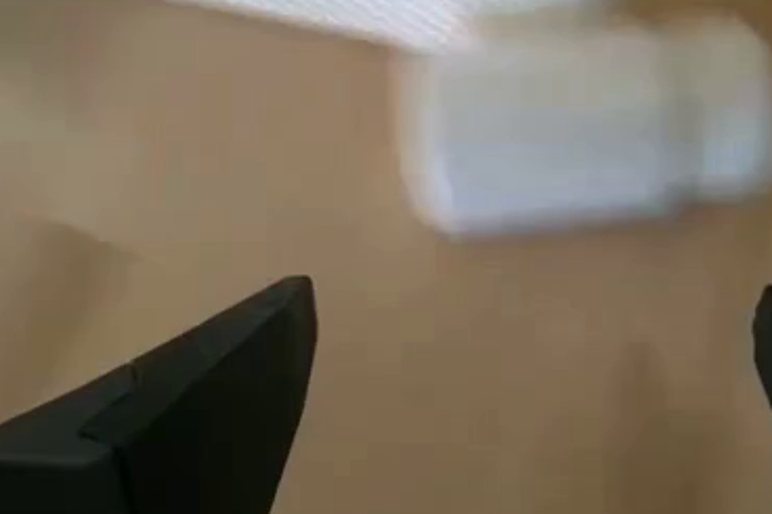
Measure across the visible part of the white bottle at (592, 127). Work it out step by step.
Real span ~ 4.5 cm
Endpoints: (581, 29), (604, 218)
Span in the image = sqrt((604 - 581)**2 + (218 - 29)**2) = 190 px
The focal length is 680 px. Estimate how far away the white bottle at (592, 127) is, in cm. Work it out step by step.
Distance = focal length * real span / span in the image = 680 * 4.5 / 190 = 16.1 cm
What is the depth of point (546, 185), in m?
0.157
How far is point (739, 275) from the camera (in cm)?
16.3
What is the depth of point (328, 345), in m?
0.162
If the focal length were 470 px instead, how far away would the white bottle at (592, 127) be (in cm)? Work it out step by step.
Distance = focal length * real span / span in the image = 470 * 4.5 / 190 = 11.1 cm
